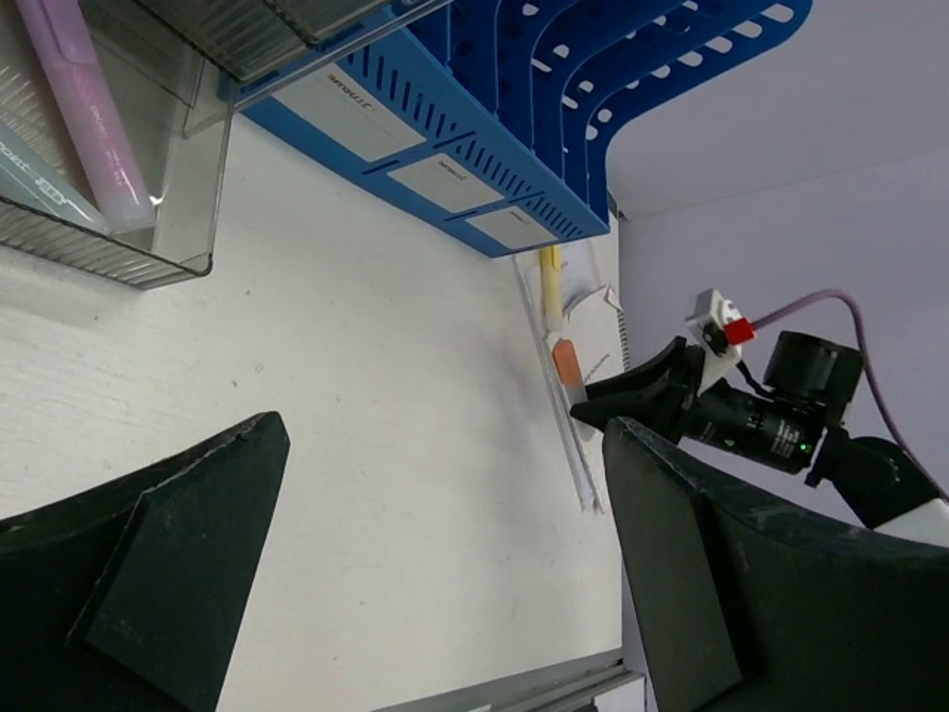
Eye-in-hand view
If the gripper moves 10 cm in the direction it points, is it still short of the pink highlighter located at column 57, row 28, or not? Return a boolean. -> True
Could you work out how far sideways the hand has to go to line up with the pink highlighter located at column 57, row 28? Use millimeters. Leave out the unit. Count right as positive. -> -169
